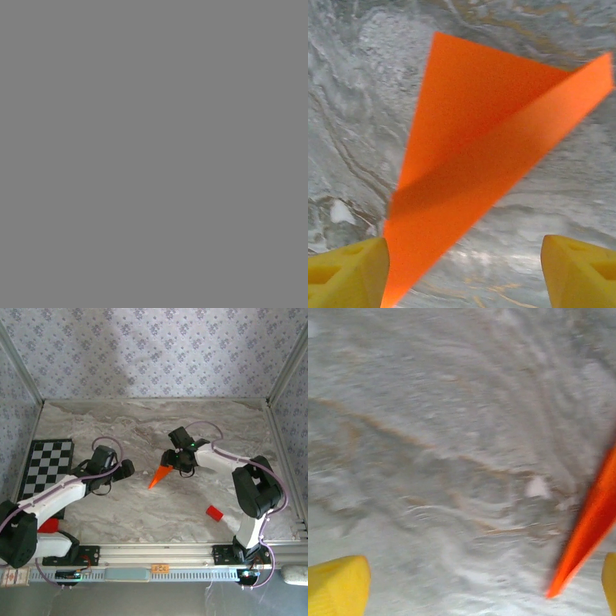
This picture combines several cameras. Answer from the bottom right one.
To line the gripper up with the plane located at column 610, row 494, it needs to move 4.4 inches right.
